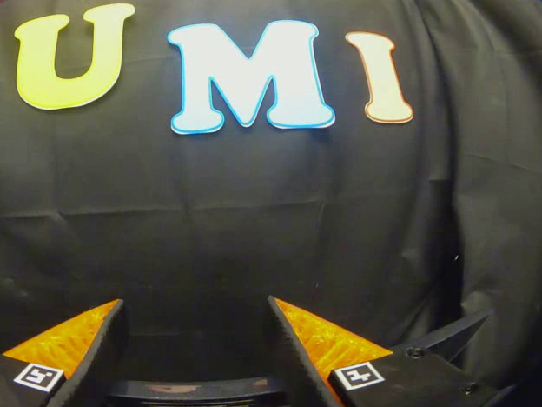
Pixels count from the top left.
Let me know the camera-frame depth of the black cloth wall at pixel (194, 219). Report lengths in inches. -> 23.6
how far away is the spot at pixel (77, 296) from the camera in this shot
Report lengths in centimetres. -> 55.3
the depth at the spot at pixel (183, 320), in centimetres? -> 64.0
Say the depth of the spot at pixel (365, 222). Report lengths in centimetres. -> 70.8
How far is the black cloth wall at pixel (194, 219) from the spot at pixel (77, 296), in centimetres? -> 38.6
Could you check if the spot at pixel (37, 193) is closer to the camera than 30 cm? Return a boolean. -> false
